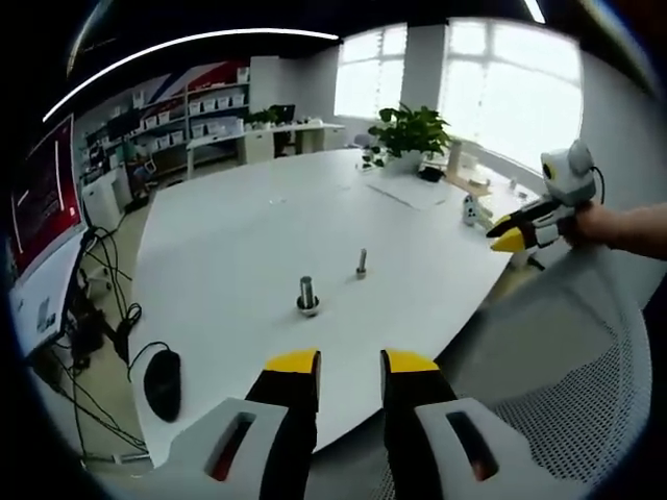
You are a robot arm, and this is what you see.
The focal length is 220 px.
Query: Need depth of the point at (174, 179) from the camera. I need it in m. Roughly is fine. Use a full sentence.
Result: The distance from the camera to the point at (174, 179) is 3.27m.
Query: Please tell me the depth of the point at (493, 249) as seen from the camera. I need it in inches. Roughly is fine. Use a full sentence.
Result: Relative to the camera, the point at (493, 249) sits at a depth of 10in.
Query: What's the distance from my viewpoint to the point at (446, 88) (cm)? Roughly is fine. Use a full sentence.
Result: The estimated depth of the point at (446, 88) from the camera is 205cm.
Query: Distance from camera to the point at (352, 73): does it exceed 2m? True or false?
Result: True.
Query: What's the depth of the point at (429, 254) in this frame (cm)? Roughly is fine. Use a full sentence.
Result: The z-distance from the camera to the point at (429, 254) is 49cm.
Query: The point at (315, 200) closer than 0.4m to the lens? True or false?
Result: False.
